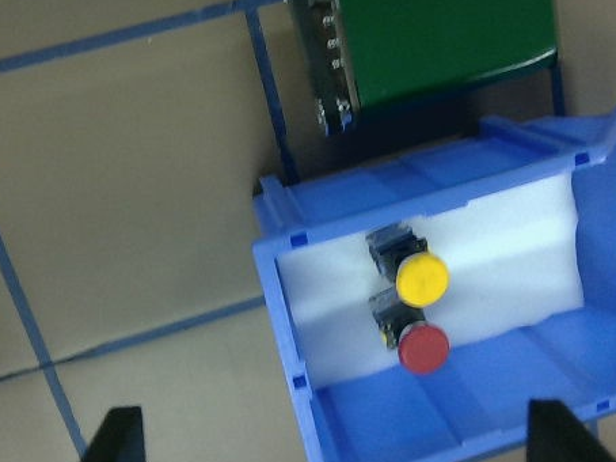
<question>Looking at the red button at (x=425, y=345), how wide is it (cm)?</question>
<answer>Approximately 3.9 centimeters</answer>
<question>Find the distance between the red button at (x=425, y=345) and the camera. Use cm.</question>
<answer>Approximately 49.2 centimeters</answer>
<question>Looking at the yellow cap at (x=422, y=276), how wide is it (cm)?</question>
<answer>Approximately 4.0 centimeters</answer>
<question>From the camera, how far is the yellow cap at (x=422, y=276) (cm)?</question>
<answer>Approximately 47.4 centimeters</answer>
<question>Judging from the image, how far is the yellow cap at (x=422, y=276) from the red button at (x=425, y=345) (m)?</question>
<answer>Approximately 0.060 meters</answer>
